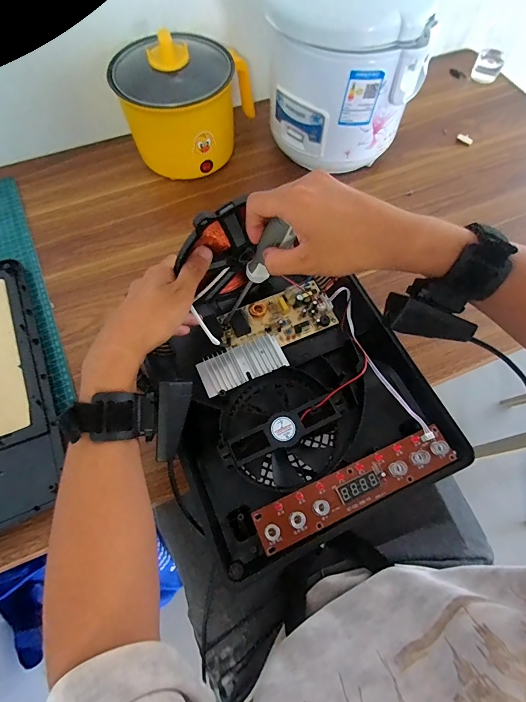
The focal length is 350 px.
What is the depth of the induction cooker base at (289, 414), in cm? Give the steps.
Edges: (161, 461), (394, 335)
True size ≈ 30.1 cm
Size in the image = sqrt((394 - 161)^2 + (461 - 335)^2) = 265 px
Distance = focal length * true size / size in the image = 350 * 30.1 / 265 = 39.8 cm
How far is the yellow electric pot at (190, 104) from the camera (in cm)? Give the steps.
Edges: (180, 32), (180, 180)
True size ≈ 22.5 cm
Size in the image = 180 - 32 = 148 px
Distance = focal length * true size / size in the image = 350 * 22.5 / 148 = 53.2 cm
